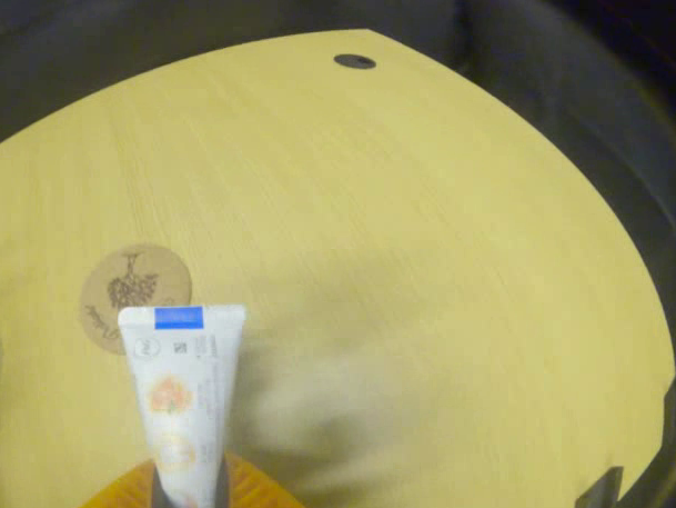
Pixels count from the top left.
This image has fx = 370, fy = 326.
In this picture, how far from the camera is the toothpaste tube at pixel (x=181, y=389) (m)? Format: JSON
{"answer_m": 0.091}

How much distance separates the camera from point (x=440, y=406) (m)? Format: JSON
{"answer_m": 0.217}

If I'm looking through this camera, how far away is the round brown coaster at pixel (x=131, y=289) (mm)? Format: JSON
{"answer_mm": 229}

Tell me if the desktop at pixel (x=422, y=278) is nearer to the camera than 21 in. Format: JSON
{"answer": true}

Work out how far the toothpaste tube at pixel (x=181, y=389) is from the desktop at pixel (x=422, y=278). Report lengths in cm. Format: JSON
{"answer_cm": 20.9}

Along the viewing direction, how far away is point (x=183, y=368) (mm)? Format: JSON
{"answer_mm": 92}

